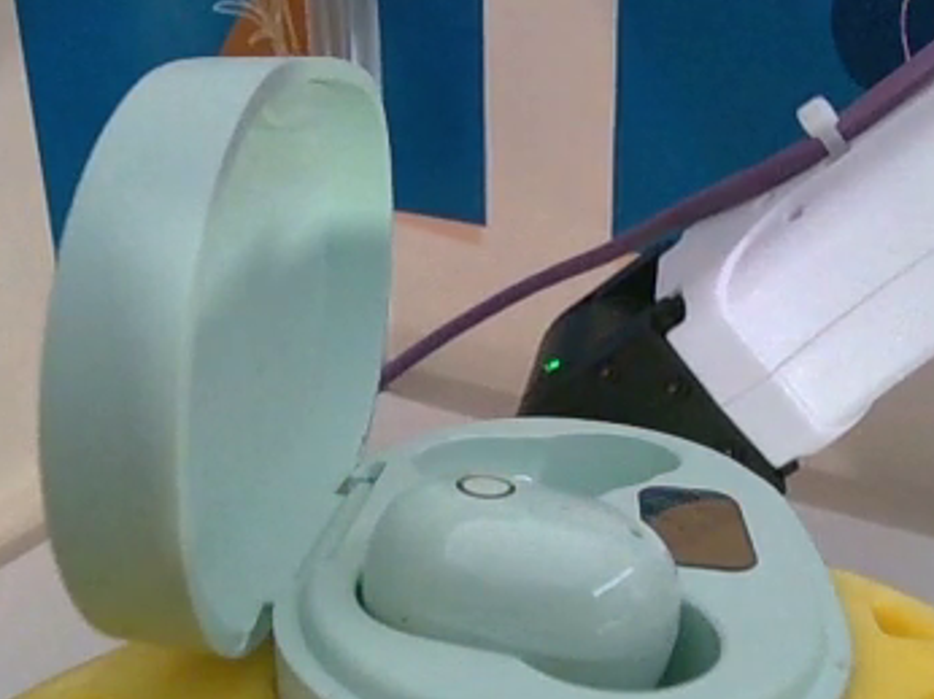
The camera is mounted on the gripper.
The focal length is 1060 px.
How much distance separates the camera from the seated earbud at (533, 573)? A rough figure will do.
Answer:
Maybe 0.07 metres.
